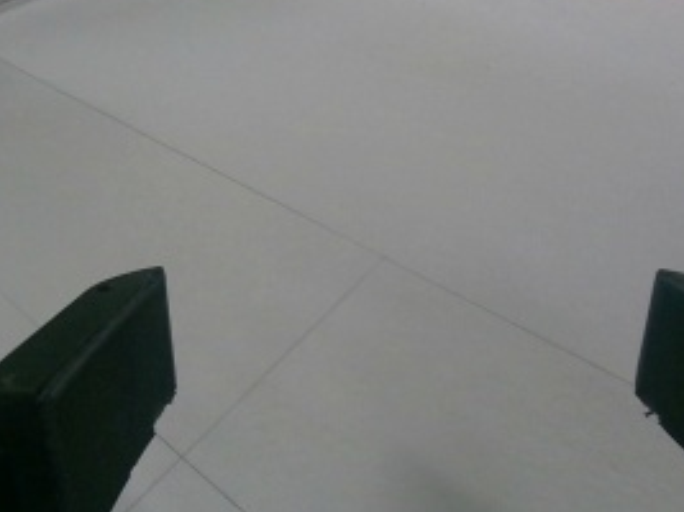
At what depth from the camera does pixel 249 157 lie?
24.9 centimetres

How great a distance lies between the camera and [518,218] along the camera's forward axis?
0.210 meters

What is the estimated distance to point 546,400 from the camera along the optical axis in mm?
158

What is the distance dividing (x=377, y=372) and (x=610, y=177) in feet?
0.427

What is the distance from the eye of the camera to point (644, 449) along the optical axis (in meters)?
0.146

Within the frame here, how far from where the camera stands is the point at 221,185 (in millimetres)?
237

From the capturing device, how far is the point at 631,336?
170 mm

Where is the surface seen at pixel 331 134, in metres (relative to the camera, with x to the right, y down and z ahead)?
(-0.005, -0.056, 0.257)

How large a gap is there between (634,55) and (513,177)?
0.125m

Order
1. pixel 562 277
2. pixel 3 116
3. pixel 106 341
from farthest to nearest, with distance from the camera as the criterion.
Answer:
1. pixel 3 116
2. pixel 562 277
3. pixel 106 341

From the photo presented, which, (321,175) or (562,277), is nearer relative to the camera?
(562,277)

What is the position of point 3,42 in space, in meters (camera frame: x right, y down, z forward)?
(-0.207, -0.131, 0.346)

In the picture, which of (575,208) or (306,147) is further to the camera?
(306,147)

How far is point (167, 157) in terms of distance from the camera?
253 mm

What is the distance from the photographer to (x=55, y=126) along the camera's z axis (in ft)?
0.911

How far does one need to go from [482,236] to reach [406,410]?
0.077m

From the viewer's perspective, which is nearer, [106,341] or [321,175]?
[106,341]

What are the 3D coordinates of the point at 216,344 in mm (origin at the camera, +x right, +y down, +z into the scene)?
(-40, 29, 180)

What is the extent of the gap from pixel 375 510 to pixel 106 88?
0.259 meters

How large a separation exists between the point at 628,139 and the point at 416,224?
0.107 m

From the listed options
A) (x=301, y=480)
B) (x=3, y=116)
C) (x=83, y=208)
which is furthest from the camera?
(x=3, y=116)

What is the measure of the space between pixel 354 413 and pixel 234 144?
0.146 m

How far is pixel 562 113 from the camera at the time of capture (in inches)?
10.06
